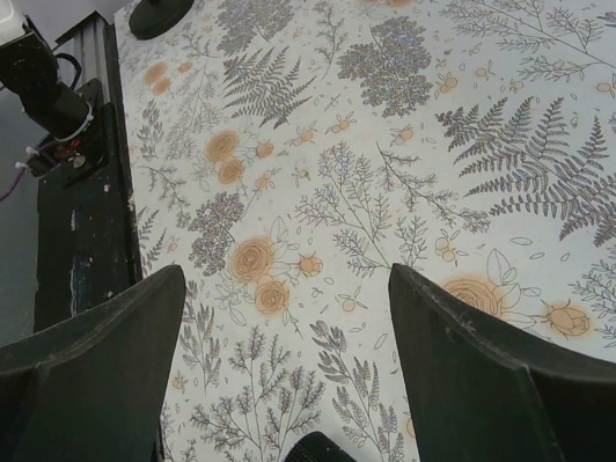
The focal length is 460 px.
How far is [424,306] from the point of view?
0.114 metres

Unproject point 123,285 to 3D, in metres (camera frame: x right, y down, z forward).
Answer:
(-0.176, 0.052, 0.427)

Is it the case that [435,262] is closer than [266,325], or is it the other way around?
[435,262]

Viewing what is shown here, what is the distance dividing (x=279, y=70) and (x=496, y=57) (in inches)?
8.60

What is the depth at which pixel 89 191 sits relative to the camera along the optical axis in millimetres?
529

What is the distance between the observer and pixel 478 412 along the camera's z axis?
0.269ft

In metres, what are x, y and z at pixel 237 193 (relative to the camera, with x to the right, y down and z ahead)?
(-0.066, -0.035, 0.422)

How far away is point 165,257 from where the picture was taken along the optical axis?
0.422 metres

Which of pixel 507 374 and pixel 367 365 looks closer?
pixel 507 374

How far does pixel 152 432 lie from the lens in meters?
0.118

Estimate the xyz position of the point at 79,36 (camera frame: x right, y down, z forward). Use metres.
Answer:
(-0.407, -0.346, 0.779)

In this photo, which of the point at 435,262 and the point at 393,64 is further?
the point at 393,64

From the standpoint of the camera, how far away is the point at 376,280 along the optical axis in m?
0.325

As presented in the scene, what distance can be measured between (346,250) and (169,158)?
25.1 centimetres

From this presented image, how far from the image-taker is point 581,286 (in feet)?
0.886

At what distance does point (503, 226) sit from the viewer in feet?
1.004

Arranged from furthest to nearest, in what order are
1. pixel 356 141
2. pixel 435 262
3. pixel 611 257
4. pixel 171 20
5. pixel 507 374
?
pixel 171 20 → pixel 356 141 → pixel 435 262 → pixel 611 257 → pixel 507 374

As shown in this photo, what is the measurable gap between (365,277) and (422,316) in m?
0.213

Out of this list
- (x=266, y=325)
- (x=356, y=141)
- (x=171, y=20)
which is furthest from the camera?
(x=171, y=20)

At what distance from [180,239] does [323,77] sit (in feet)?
0.698

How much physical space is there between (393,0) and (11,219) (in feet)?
1.768

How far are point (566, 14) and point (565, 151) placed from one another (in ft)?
0.442

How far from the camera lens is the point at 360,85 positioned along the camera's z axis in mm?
424
